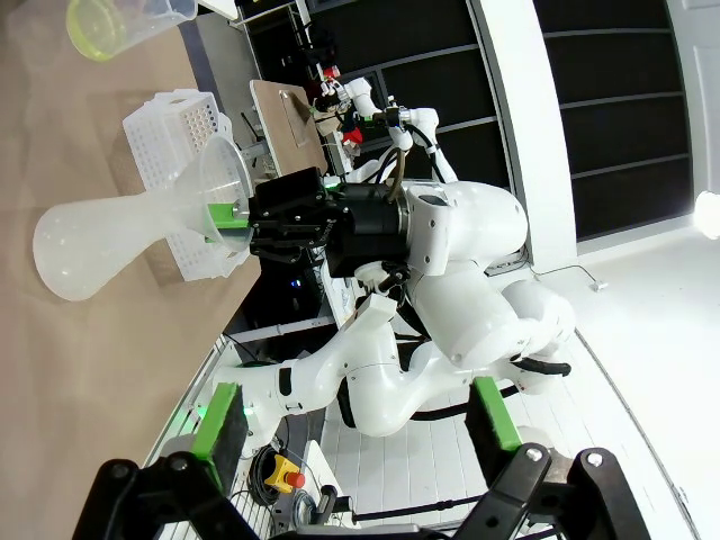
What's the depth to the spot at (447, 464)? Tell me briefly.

About 9.3 feet from the camera.

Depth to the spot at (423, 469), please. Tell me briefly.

Approximately 9.3 feet.

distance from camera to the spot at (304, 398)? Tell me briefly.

Estimated at 2.5 feet.

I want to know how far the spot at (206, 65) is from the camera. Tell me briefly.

The spot at (206, 65) sits about 9.7 feet away.

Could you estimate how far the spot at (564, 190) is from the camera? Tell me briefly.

13.9 feet or so.

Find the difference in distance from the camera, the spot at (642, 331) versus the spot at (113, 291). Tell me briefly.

Depth difference is 9.1 feet.

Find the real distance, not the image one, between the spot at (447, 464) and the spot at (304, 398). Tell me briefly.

Around 8.2 feet, point to point.

